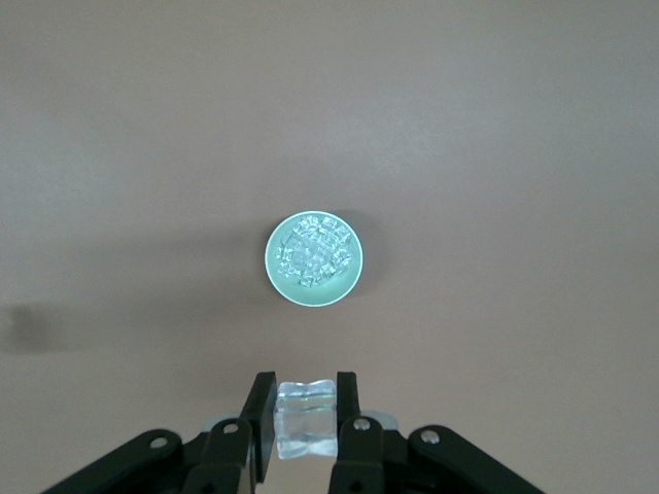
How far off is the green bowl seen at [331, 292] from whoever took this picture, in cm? 57.1 cm
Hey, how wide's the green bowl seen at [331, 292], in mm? 134 mm
